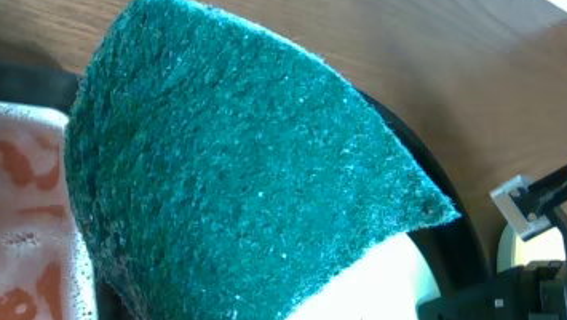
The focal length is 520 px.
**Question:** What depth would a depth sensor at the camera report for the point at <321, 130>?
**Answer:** Around 8.4cm.

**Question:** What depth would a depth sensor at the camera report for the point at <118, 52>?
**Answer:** Around 8.4cm.

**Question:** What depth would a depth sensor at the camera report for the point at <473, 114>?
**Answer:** Around 61.7cm.

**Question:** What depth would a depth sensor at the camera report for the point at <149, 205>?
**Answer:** Around 7.7cm.

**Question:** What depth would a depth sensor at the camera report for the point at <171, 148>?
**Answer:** Around 7.9cm.

